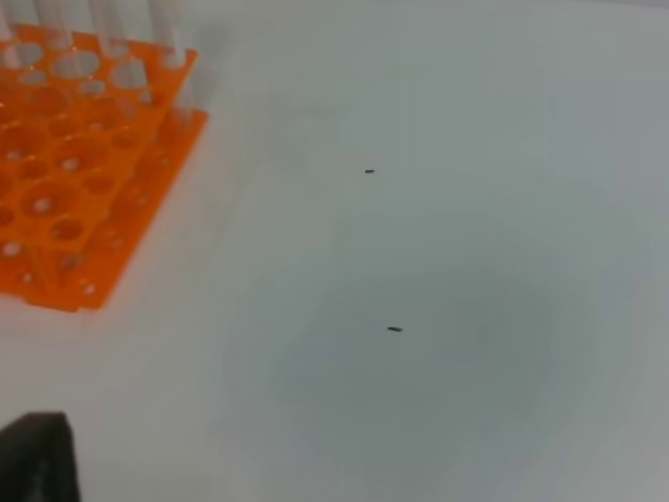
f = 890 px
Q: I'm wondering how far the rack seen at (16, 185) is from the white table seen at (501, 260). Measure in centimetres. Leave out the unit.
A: 27.4
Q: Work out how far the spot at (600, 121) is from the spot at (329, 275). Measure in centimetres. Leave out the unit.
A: 23.2
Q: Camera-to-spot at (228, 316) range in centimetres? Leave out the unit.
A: 49.6
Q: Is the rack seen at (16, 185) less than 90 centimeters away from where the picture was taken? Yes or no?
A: Yes.
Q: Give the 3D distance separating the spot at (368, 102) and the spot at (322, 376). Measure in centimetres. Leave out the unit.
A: 23.3
